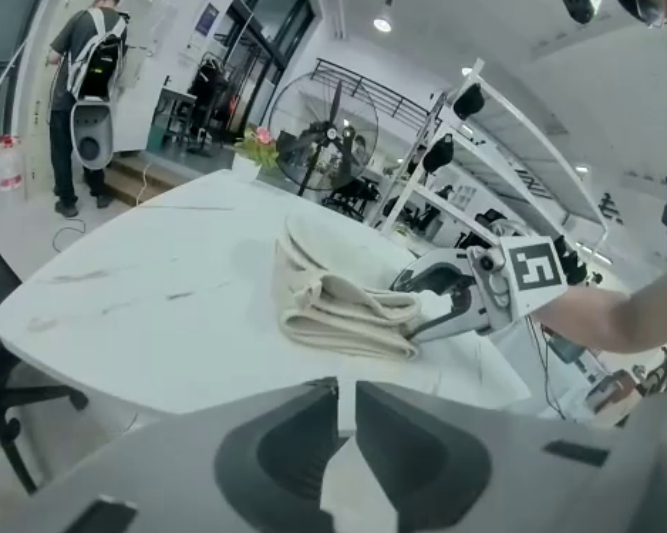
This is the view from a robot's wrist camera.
Prompt: The point at (226, 331) and the point at (487, 323): which of them is farther from the lens?
Response: The point at (487, 323) is deeper.

Prompt: What distance separates the point at (155, 390) from the camera?
Response: Approximately 10.0cm.

Prompt: How far is the point at (177, 289) away from the point at (155, 390)?
Response: 10.0cm or so.

Prompt: what's the real distance the point at (235, 178) to the point at (487, 323)
Response: About 65.8cm apart.

